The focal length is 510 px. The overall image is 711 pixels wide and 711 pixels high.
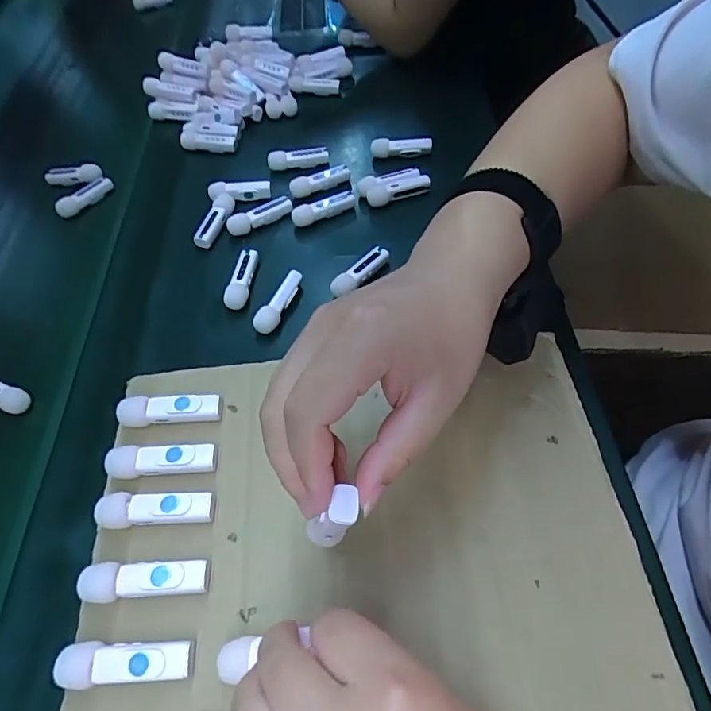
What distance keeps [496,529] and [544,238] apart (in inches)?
6.24

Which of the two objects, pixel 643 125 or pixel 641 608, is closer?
pixel 641 608

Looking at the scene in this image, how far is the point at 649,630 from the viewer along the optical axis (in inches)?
9.86

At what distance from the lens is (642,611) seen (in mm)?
255

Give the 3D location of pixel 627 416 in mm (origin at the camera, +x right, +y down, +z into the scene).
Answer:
(294, 66, 551)

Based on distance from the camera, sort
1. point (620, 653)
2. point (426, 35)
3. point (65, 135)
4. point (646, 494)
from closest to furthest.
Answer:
point (620, 653) → point (646, 494) → point (426, 35) → point (65, 135)

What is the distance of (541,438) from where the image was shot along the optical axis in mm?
309

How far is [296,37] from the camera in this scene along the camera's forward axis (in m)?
0.758

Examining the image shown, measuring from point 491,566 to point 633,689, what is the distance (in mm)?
79

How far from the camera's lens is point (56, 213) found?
1.795 ft

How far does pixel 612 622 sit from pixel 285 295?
0.315 meters

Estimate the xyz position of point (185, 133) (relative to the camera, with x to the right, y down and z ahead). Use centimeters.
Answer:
(-19.6, -25.6, 58.6)

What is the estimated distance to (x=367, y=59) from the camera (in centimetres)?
67.8

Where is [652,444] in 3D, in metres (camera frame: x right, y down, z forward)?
(0.250, 0.075, 0.430)

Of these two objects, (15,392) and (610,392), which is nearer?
(15,392)

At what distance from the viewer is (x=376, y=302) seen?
19.9 centimetres

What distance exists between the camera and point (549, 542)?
276mm

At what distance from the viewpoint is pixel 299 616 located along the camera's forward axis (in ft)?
0.857

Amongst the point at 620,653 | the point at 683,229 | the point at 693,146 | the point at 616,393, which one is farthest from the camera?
the point at 616,393

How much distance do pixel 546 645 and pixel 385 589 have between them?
81 millimetres

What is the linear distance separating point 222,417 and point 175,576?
0.099 metres

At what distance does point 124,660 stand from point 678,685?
0.852 feet
